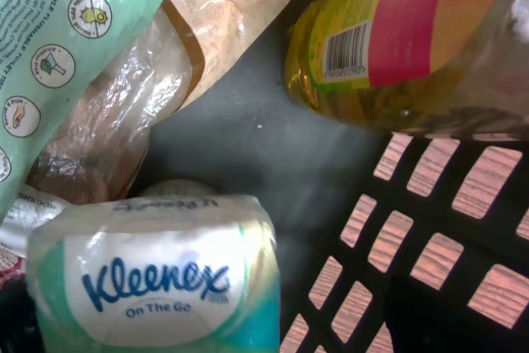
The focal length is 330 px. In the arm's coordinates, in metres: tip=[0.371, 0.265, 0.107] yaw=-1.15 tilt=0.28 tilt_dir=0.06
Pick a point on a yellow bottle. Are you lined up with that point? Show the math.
Yellow bottle: pixel (416, 59)
Going straight down, the gripper lands at: (216, 287)
Offset right in the picture ≈ 0.048 m
Offset up in the picture ≈ 0.064 m
Picture right, in the arm's axes = (cos(yaw), sin(yaw)) = (cos(-1.15), sin(-1.15)) = (0.408, -0.913)
Picture up, in the arm's axes = (-sin(yaw), cos(yaw)) = (0.913, 0.408)
Move = offset right × picture right + offset up × picture up = 0.048 × (0.408, -0.913) + 0.064 × (0.913, 0.408) = (0.078, -0.018) m
New position = tip + move = (0.371, 0.265) + (0.078, -0.018) = (0.449, 0.247) m
Length of the move = √(0.078² + (-0.018)²) = 0.080 m
Lined up (within 0.02 m)? 0.080 ≥ 0.02, so no
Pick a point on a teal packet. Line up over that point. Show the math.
Teal packet: pixel (2, 49)
Going straight down, the gripper lands at: (216, 287)
Offset right in the picture ≈ -0.065 m
Offset up in the picture ≈ 0.068 m
Picture right, in the arm's axes = (cos(yaw), sin(yaw)) = (cos(-1.15), sin(-1.15)) = (0.408, -0.913)
Picture up, in the arm's axes = (-sin(yaw), cos(yaw)) = (0.913, 0.408)
Move = offset right × picture right + offset up × picture up = -0.065 × (0.408, -0.913) + 0.068 × (0.913, 0.408) = (0.036, 0.087) m
New position = tip + move = (0.371, 0.265) + (0.036, 0.087) = (0.407, 0.352) m
Length of the move = √(0.036² + 0.087²) = 0.094 m
Already lined up (within 0.02 m)? 0.094 ≥ 0.02, so no
